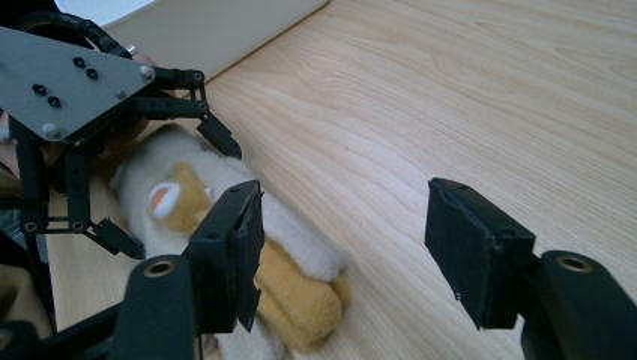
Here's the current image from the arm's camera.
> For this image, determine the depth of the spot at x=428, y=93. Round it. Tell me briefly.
In this image, the depth of the spot at x=428, y=93 is roughly 26 cm.
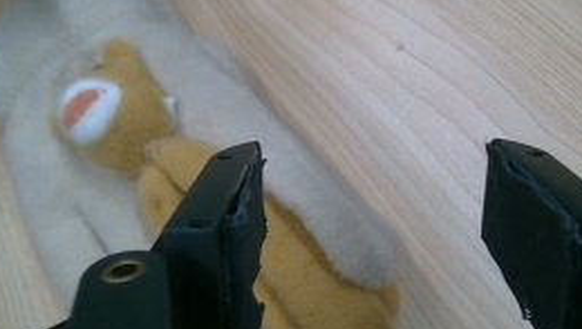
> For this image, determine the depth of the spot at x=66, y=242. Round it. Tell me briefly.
In this image, the depth of the spot at x=66, y=242 is roughly 18 cm.
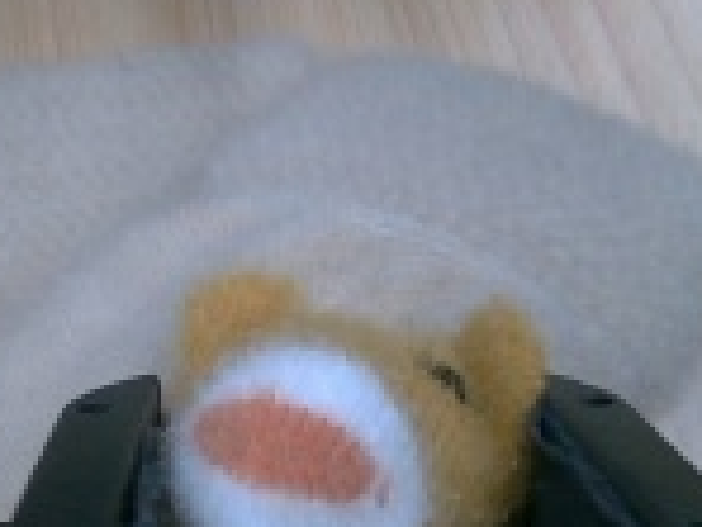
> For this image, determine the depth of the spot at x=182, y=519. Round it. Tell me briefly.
In this image, the depth of the spot at x=182, y=519 is roughly 8 cm.
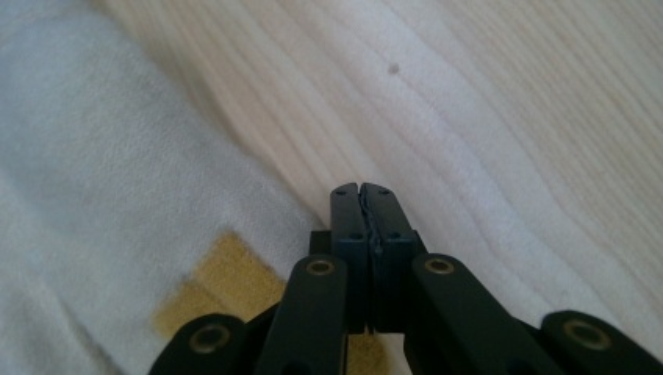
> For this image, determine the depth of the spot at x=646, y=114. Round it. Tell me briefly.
In this image, the depth of the spot at x=646, y=114 is roughly 11 cm.
